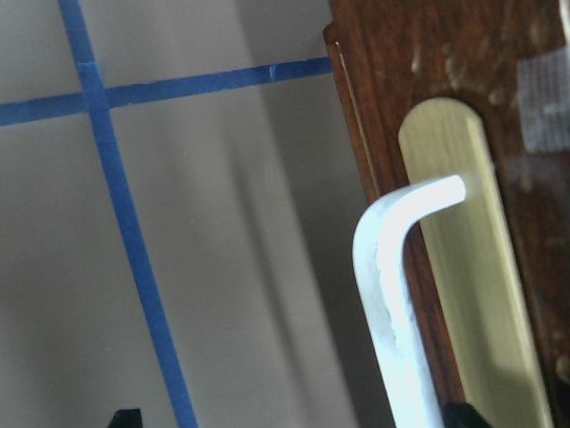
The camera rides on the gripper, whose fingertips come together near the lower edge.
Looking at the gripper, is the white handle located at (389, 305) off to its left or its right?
right

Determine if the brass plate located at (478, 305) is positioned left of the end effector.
no

